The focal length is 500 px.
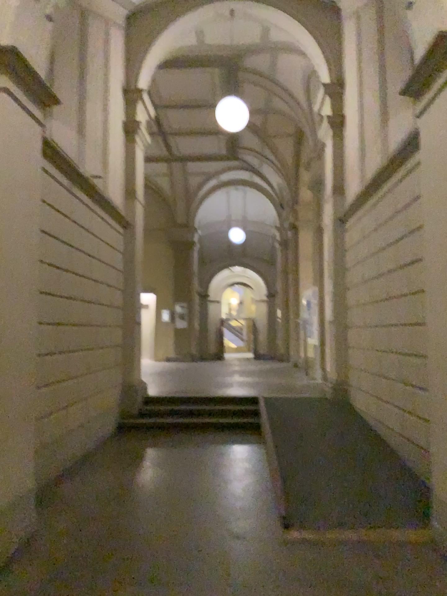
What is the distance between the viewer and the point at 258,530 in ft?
11.3

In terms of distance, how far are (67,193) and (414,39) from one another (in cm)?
328

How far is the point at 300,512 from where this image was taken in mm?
3703

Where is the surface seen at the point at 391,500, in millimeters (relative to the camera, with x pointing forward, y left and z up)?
(3859, -1308, -1622)

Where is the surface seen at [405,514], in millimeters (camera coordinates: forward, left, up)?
(3619, -1329, -1623)

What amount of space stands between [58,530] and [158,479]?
1251 millimetres

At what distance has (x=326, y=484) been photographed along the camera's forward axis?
422cm

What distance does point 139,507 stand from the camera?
386cm

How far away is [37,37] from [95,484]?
141 inches

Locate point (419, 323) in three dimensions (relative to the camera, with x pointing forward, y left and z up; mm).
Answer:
(4496, -1777, -290)

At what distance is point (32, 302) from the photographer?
3.29 m

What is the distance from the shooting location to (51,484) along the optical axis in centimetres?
437

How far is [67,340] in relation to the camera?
4824mm

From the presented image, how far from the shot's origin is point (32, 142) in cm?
330

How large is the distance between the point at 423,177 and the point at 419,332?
1618 mm

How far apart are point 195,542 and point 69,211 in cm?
324

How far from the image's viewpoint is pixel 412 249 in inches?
178
